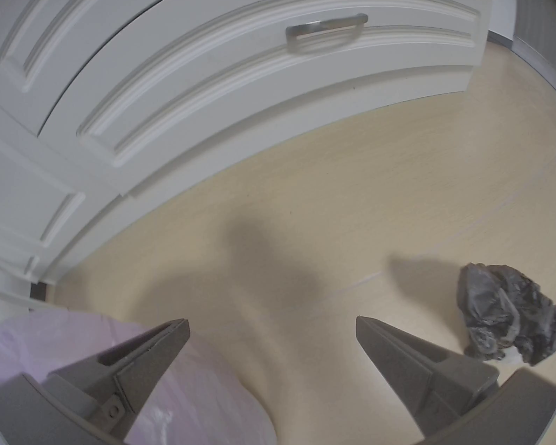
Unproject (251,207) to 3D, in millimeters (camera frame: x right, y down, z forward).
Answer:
(-41, -23, 274)

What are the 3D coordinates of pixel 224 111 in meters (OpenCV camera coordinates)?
(-0.071, -0.151, 0.220)

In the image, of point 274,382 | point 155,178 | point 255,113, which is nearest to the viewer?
point 274,382

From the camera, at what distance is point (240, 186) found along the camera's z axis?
0.973ft

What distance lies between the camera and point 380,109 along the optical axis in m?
0.289

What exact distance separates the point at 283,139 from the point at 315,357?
1.065ft

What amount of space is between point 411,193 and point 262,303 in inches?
9.60

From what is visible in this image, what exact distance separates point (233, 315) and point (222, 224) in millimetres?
137

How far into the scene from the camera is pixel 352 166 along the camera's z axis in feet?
0.841

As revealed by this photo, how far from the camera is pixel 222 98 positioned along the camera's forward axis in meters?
0.204

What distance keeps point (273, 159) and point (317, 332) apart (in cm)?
26.4

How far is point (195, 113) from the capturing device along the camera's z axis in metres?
0.207

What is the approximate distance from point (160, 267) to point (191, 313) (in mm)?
109

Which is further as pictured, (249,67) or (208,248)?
(208,248)

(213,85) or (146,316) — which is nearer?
(213,85)

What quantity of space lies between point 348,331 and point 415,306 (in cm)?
8.2

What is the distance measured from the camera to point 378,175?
23.9cm

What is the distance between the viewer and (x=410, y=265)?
0.182 m

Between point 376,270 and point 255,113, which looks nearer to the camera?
point 376,270

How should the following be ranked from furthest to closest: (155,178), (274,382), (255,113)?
1. (155,178)
2. (255,113)
3. (274,382)

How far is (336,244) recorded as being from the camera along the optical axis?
0.218 m

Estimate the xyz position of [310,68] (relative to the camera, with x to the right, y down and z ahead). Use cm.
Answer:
(4.6, -20.3, 19.8)

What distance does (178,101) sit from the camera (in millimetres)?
186
